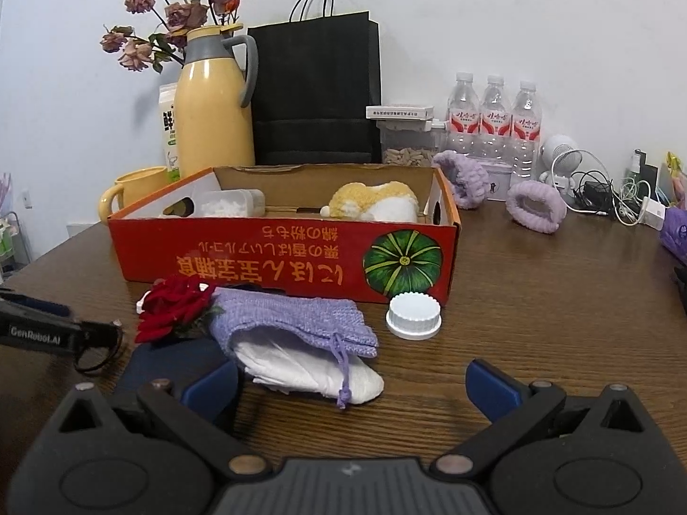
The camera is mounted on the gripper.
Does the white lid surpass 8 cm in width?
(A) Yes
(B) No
B
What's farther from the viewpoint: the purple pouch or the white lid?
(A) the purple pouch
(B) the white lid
B
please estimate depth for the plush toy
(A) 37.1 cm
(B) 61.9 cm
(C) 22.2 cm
A
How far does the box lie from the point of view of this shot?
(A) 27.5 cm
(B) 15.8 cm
A
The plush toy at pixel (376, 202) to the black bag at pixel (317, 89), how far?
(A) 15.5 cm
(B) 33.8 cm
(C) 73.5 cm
B
